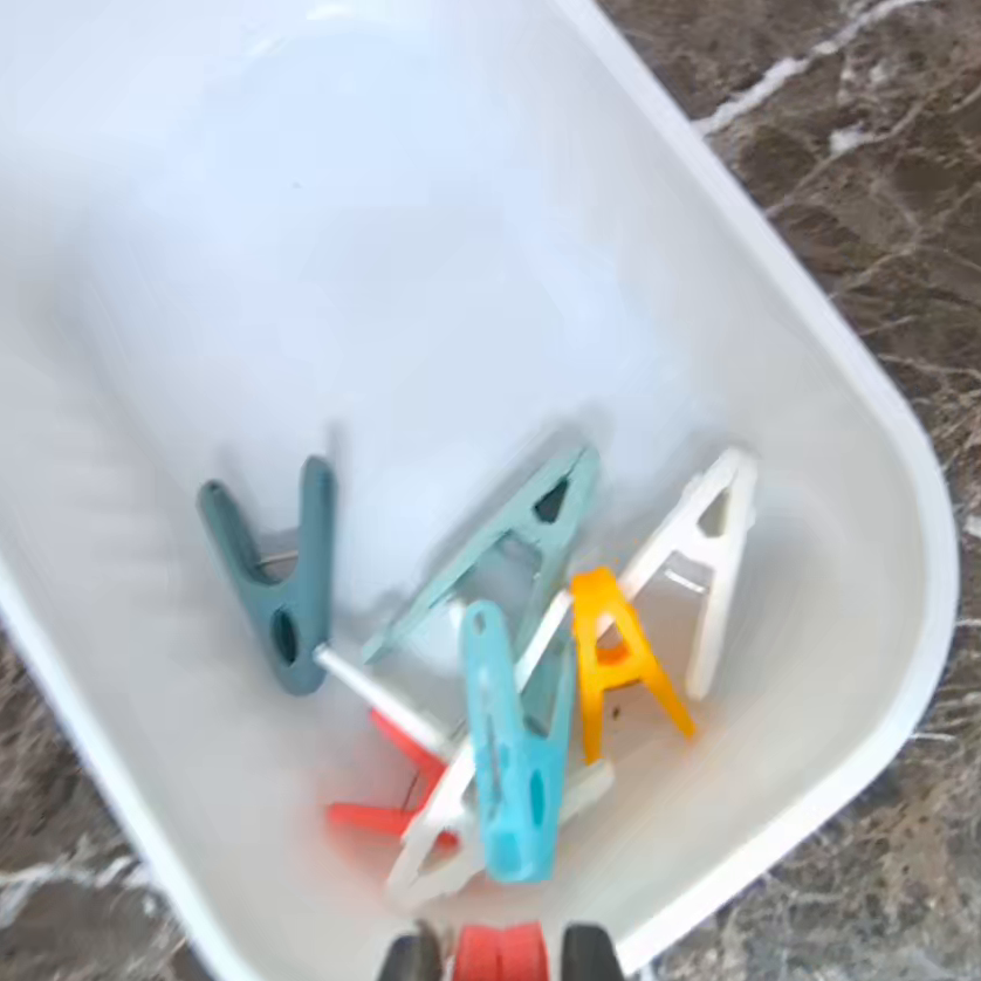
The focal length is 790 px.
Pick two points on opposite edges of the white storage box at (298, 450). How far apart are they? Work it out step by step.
Physical span: about 16.3 cm
Edge pixels: (27, 660), (699, 140)
Span in the image = sqrt((699 - 27)^2 + (660 - 140)^2) = 850 px
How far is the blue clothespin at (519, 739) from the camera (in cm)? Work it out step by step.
Physical span: about 2.2 cm
Edge pixels: (471, 744), (569, 735)
Span in the image = sqrt((569 - 471)^2 + (744 - 735)^2) = 98 px
Distance from the camera = focal length * physical span / span in the image = 790 * 2.2 / 98 = 17.7 cm
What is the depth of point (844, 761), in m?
0.141
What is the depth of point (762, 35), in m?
0.221
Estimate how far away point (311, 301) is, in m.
0.226
